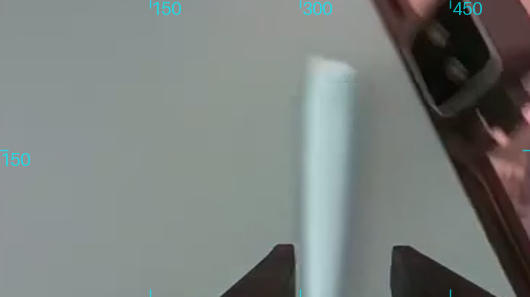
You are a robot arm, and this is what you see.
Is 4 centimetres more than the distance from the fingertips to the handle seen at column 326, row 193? No
